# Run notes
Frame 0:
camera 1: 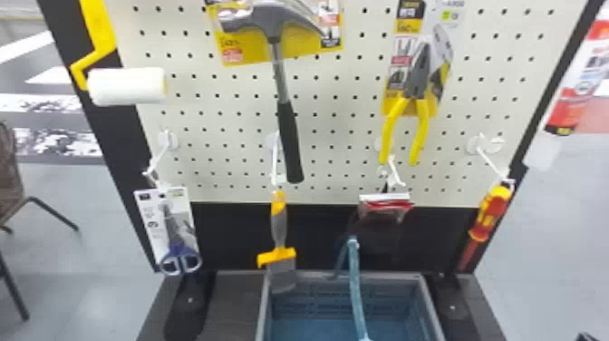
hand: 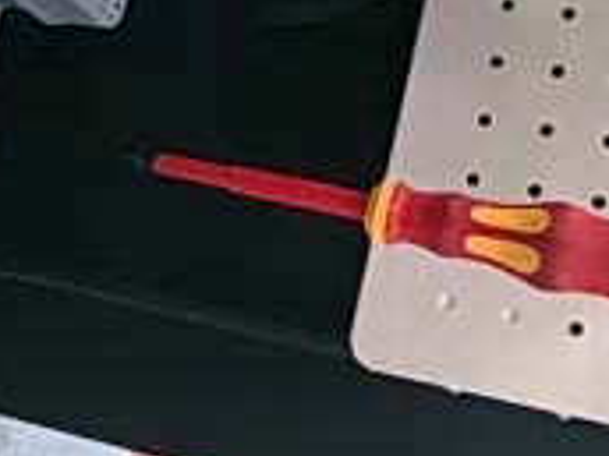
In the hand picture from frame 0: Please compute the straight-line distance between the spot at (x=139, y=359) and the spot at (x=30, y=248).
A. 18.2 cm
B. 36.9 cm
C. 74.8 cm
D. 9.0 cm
D
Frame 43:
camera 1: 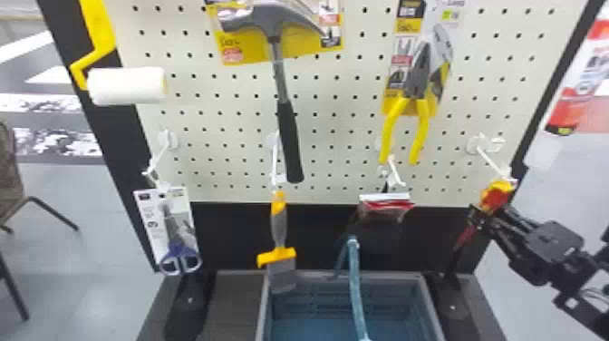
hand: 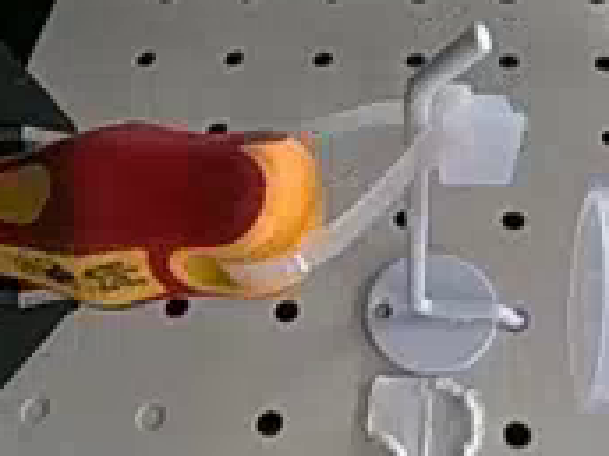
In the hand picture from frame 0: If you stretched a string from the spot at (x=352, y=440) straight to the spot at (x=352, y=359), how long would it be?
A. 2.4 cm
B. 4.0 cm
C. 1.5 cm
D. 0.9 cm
B
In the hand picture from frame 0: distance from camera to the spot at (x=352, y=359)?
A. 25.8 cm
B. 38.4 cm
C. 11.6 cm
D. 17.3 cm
B
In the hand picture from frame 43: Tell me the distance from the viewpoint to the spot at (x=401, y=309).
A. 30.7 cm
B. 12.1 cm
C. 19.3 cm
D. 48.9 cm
C
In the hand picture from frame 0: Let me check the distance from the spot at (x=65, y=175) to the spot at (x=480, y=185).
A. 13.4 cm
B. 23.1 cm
B
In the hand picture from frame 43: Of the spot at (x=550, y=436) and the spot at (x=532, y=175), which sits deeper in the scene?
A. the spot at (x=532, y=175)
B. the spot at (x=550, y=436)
A
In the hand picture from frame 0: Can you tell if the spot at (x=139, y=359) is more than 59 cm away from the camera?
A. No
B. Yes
A
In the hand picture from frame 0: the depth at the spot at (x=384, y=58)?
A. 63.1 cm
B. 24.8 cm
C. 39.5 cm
C
